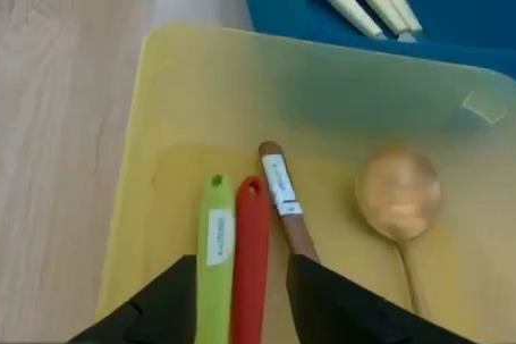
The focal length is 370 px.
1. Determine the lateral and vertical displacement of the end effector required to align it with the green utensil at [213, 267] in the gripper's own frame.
Move 0.8 cm to the left and 2.1 cm down.
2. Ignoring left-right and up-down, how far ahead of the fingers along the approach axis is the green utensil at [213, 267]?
About 3.7 cm, forward only.
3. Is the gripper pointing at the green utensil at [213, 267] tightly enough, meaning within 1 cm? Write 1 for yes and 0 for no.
0
